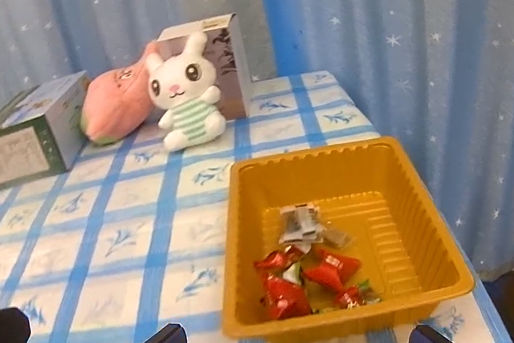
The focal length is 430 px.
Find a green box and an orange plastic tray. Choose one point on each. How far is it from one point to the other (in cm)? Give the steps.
Green box: at (33, 138), depth ≈ 68.5 cm
Orange plastic tray: at (367, 187), depth ≈ 56.1 cm
Gap in the image plane ≈ 60.2 cm
Depth gap = 68.5 - 56.1 = 12.4 cm
Distance = √(gap in the image plane² + depth gap²) = √(60.2² + 12.4²) = 61.5 cm
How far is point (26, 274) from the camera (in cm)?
53.1
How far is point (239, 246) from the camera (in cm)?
43.2
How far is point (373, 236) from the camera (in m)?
0.501
